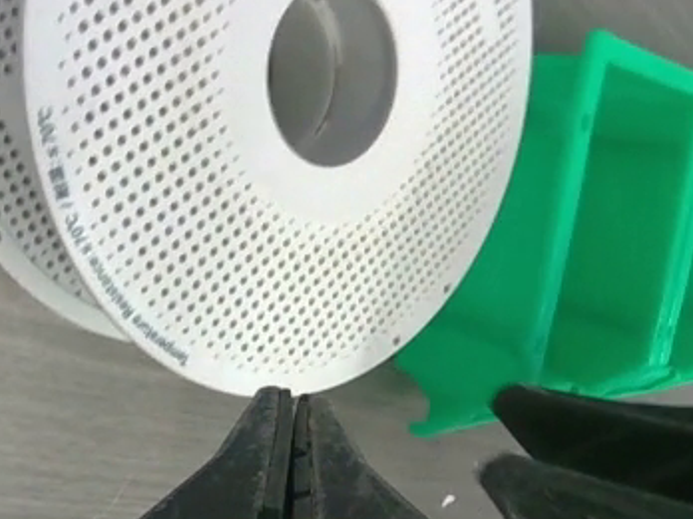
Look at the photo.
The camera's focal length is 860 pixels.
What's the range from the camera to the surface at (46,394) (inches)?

About 11.0 inches.

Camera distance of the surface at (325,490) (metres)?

About 0.094 metres.

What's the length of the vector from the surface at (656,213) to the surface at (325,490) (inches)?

About 14.3 inches.

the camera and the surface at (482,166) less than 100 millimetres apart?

No.

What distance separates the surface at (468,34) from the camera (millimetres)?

About 296 millimetres.

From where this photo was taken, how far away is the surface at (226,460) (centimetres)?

About 10.4 centimetres.

